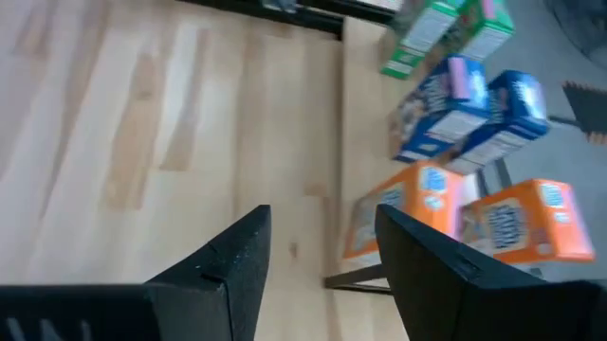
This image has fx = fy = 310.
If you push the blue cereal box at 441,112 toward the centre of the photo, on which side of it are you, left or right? right
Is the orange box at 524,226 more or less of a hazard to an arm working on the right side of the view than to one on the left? more
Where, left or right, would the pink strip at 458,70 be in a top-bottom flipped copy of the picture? right
